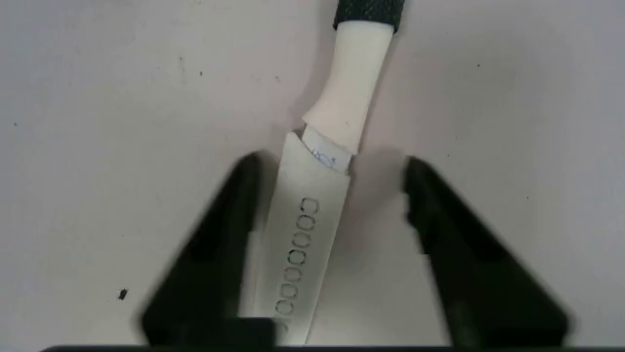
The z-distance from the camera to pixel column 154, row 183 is 12 centimeters.
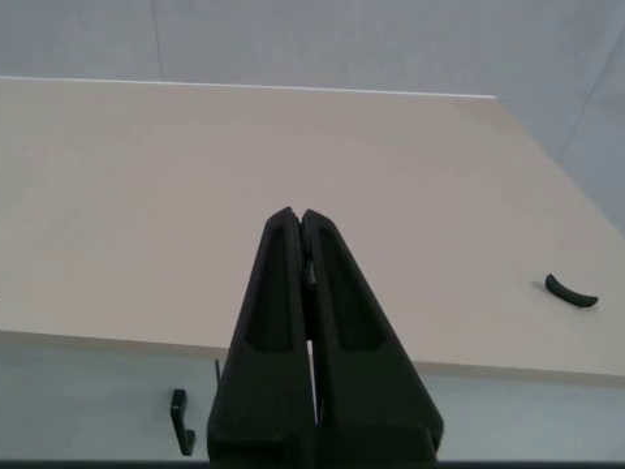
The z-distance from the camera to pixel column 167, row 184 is 50 centimeters.
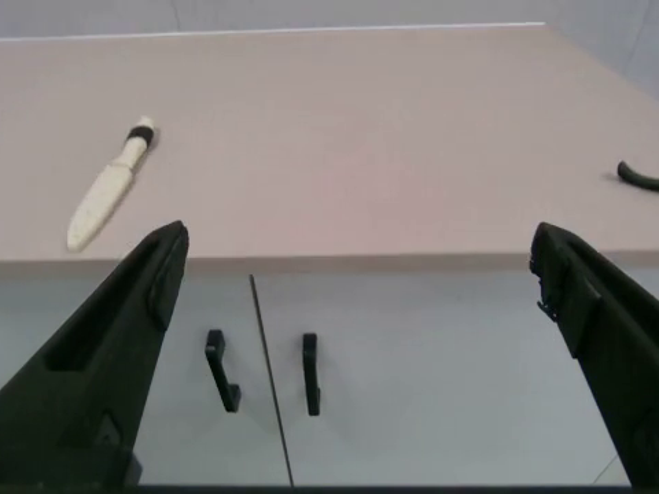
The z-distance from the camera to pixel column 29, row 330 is 38 centimeters.
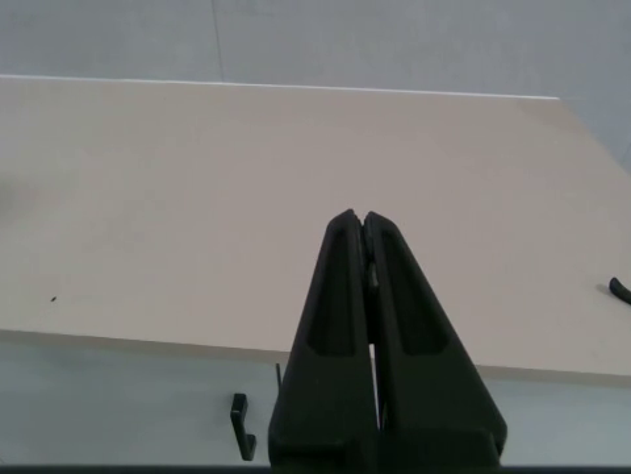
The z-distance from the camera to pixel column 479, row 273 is 41 centimeters.
